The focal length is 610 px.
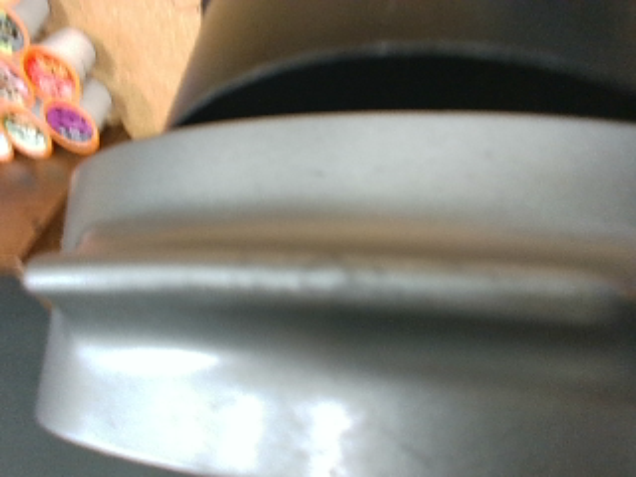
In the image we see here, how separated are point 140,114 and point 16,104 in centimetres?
10.0

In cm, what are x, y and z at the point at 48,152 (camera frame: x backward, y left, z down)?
(-55.8, 25.5, -7.8)

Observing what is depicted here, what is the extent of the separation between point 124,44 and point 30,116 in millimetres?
108

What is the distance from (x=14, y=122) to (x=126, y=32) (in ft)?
0.458

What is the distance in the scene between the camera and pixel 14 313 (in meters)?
0.641

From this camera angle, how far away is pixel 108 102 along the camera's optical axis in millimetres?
543

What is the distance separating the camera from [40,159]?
560 mm

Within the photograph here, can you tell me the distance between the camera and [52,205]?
501 millimetres

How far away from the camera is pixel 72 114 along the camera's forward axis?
51.6 cm

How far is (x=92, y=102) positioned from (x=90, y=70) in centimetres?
2.7

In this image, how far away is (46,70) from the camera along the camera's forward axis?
0.488 meters

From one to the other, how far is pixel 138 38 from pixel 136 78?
0.041 meters

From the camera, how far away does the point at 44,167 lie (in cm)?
54.8

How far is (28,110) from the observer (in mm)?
526

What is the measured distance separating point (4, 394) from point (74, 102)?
28.4 cm

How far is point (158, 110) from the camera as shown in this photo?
54.7cm

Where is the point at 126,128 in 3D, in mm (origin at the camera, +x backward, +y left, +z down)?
(-574, 190, -103)

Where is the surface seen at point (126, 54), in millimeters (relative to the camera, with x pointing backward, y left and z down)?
(-511, 169, -153)
